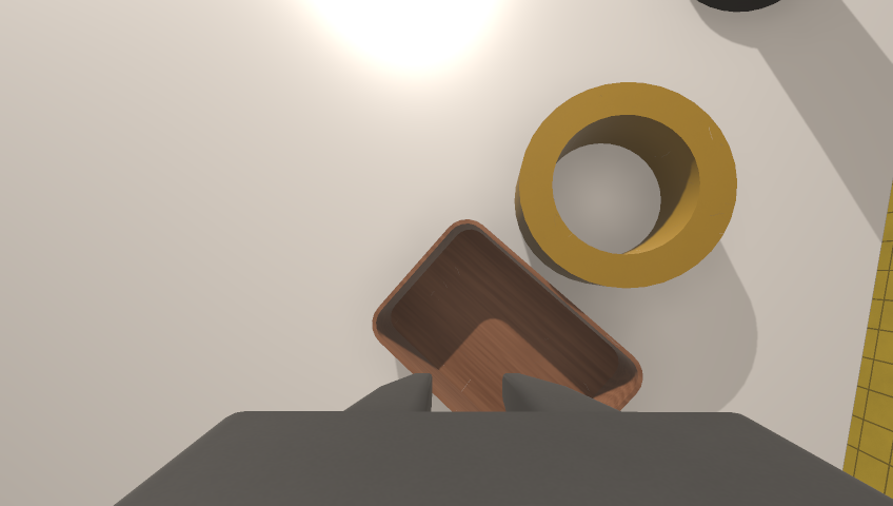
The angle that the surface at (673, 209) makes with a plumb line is 0°.
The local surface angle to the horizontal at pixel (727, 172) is 0°.
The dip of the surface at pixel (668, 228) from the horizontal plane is 90°.
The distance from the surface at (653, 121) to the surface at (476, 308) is 15 centimeters.
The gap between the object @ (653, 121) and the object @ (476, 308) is 1 centimeter.
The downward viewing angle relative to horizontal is 83°.
